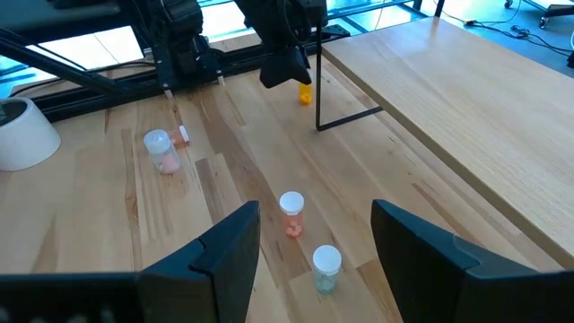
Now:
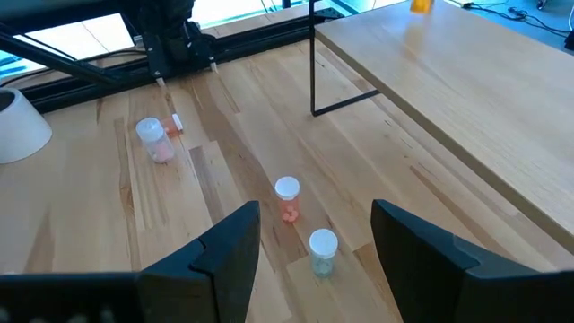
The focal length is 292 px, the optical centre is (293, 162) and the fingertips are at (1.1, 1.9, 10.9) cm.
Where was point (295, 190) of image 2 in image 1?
[299, 205]
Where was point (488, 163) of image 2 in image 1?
[490, 183]
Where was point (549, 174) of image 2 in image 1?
[551, 196]
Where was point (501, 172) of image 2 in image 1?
[504, 193]
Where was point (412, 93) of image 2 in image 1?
[415, 112]
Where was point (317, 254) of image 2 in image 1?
[321, 270]
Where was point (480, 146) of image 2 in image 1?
[482, 166]
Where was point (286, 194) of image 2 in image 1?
[290, 209]
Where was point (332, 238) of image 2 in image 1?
[335, 254]
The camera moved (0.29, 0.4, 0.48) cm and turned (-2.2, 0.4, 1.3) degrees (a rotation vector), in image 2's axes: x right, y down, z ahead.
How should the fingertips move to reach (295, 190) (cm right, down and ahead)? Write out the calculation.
In image 1: (299, 205)
Lens distortion: small
Corrected for the turn = (299, 205) rotated by (2.2, -0.4, -1.3) degrees = (298, 193)
Shift in x = 298 - 295 = 3 px, too small to triangulate
Depth ≈ 31.0 cm
Right of the camera = (x - centre x) · depth / focal length = (295 - 293) · 31.0 / 292 = 0.2 cm
Down from the camera = (y - centre y) · depth / focal length = (190 - 162) · 31.0 / 292 = 3.0 cm
Offset = (right, down, depth) - fingertips = (0.2, 3.0, 31.0) - (1.1, 1.9, 10.9) = (-0.9, 1.1, 20.1) cm
Between the fingers? no
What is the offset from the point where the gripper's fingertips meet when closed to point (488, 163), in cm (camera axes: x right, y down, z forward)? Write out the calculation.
In image 1: (490, 183)
Lens distortion: small
Corrected for the turn = (490, 183) rotated by (2.2, -0.4, -1.3) degrees = (487, 167)
Shift in y = 167 - 163 = 4 px, too small to triangulate
Depth ≈ 21.1 cm
Right of the camera ≈ 14.3 cm
Down from the camera ≈ 0.1 cm
Offset = (right, down, depth) - fingertips = (14.3, 0.1, 21.1) - (1.1, 1.9, 10.9) = (13.2, -1.8, 10.2) cm
Between the fingers? no
